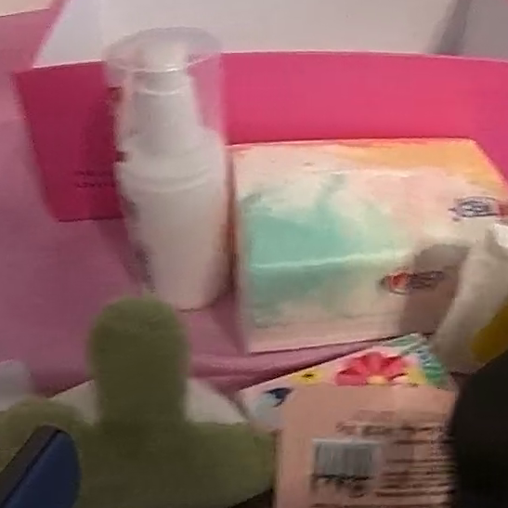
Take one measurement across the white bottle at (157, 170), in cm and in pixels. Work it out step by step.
Real size ≈ 4.3 cm
Edge pixels: (116, 173), (227, 167)
Apparent size = √((227 − 116)² + (173 − 167)²) = 111 px
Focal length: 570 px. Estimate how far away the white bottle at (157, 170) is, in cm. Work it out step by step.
Distance = focal length × real size / apparent size = 570 × 4.3 / 111 = 22.1 cm
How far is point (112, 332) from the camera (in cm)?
13.7
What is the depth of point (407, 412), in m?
0.168
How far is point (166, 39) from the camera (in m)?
0.193
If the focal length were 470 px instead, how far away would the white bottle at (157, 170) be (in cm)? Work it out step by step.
Distance = focal length × real size / apparent size = 470 × 4.3 / 111 = 18.2 cm
